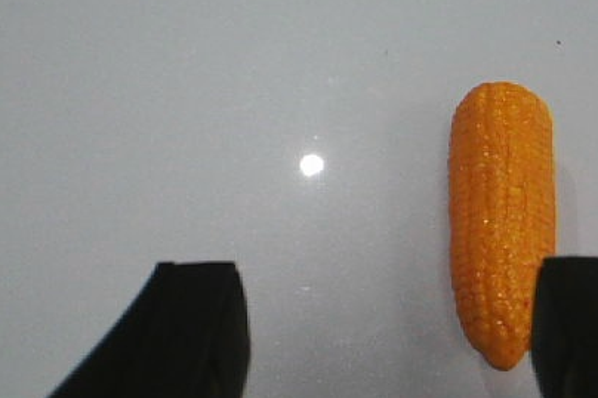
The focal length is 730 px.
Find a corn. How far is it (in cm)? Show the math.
Location: (502, 209)
Edges: (499, 83), (506, 368)
Span in the image = √((506 − 499)² + (368 − 83)²) = 285 px
Physical span ≈ 13.0 cm
Depth = focal length × physical span ÷ span in the image = 730 × 13.0 ÷ 285 = 33.3 cm
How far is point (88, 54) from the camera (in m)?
0.462
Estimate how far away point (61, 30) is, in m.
0.477
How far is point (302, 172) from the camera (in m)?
0.391
